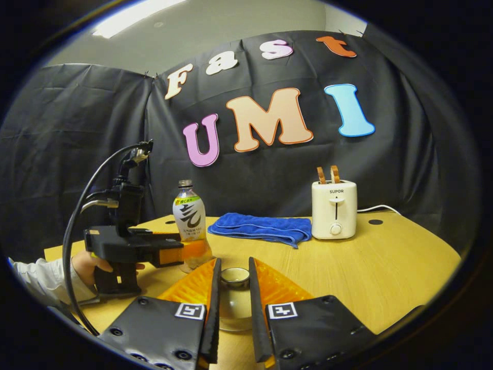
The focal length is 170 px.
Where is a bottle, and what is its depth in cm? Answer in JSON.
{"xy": [188, 211], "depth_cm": 26.9}
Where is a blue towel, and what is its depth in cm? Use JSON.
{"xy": [287, 230], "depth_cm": 44.8}
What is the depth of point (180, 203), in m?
0.269
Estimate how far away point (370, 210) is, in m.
0.509
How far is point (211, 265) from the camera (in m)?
0.134
